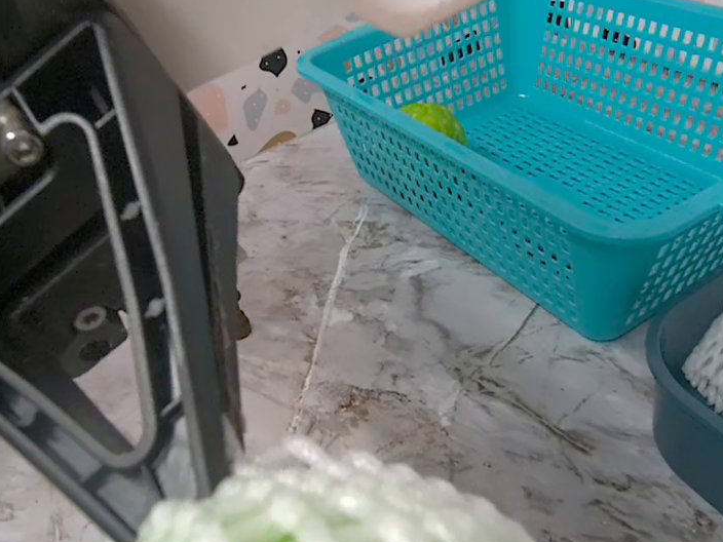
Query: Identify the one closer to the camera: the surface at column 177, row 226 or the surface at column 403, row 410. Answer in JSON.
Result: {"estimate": "surface at column 177, row 226"}
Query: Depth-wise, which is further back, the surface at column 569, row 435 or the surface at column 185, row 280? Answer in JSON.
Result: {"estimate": "surface at column 569, row 435"}
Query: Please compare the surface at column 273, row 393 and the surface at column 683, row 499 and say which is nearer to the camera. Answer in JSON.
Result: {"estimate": "surface at column 683, row 499"}
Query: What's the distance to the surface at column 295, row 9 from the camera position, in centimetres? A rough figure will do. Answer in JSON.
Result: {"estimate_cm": 14}
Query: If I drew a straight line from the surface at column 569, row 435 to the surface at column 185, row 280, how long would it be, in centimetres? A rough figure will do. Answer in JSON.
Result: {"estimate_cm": 32}
